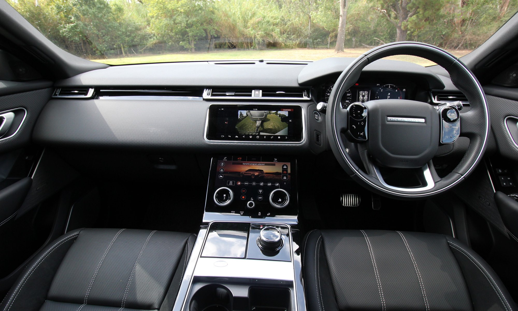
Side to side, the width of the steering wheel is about 38 cm.
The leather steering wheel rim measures 37 cm across.
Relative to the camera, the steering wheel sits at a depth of 75 cm.
